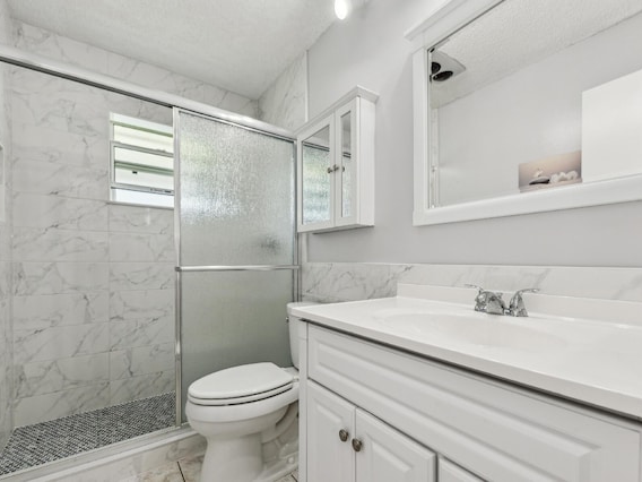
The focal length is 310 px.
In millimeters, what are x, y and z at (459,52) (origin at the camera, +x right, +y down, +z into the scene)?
(548, -744, 1202)

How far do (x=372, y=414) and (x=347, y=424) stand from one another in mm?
104

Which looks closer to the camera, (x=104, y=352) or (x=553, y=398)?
(x=553, y=398)

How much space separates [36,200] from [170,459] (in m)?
1.76

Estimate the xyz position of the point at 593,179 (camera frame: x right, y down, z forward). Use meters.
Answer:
(0.76, -0.17, 0.83)

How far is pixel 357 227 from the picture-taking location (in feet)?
5.41

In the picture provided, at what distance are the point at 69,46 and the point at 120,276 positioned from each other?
5.19ft

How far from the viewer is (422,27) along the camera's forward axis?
1264mm

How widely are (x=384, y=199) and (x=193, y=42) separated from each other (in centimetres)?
176

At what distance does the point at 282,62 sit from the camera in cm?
233

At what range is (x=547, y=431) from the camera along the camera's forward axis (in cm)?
45

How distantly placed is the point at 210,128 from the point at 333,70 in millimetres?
830

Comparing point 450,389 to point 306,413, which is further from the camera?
point 306,413

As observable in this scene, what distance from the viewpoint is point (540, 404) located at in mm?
452

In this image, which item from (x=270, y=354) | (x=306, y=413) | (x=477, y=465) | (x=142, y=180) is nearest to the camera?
(x=477, y=465)

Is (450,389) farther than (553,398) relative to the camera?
Yes

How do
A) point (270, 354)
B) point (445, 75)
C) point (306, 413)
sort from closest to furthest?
point (306, 413) < point (445, 75) < point (270, 354)

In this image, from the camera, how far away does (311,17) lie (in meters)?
1.88

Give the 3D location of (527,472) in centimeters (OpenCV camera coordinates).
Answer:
(32, 36, 47)

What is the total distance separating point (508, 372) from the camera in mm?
478

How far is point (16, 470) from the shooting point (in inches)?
56.1

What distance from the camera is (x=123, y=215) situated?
7.47ft

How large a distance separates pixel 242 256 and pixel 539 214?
1486 mm
